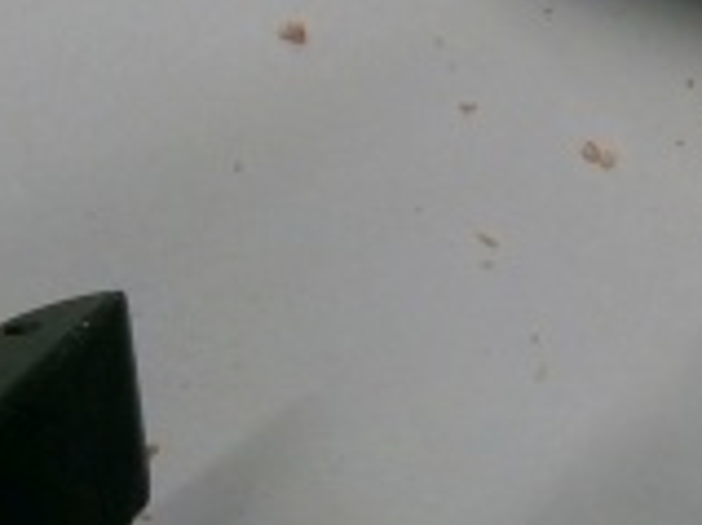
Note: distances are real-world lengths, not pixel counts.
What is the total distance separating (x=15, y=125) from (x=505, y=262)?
0.250 ft

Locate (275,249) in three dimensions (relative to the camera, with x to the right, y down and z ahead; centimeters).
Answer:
(-1.0, -0.2, 13.7)

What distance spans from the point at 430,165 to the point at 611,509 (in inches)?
2.30

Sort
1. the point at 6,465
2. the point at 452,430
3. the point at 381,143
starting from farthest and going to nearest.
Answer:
the point at 381,143, the point at 452,430, the point at 6,465

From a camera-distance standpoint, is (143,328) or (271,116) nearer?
(143,328)

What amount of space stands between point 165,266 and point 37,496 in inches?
2.42

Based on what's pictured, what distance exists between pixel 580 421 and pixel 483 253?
29mm

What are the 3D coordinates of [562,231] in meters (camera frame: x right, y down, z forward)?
(0.031, -0.005, 0.138)

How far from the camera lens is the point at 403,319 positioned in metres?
0.130

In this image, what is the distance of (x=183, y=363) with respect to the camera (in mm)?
127

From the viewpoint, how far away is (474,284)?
133 mm

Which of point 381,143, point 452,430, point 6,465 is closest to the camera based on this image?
point 6,465

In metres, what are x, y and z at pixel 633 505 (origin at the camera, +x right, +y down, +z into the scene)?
(0.035, 0.030, 0.114)

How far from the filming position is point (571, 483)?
11.6 cm

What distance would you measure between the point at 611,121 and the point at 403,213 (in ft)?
0.127

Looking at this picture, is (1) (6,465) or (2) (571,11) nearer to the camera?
(1) (6,465)

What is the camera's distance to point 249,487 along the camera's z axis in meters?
0.117

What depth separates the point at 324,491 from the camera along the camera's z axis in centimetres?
11.6

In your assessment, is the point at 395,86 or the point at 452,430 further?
the point at 395,86

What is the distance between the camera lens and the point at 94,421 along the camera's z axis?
8.6 centimetres

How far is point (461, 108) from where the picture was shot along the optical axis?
15.2cm

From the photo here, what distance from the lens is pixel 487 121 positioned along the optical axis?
0.494ft

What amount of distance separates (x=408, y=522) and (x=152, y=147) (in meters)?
0.069
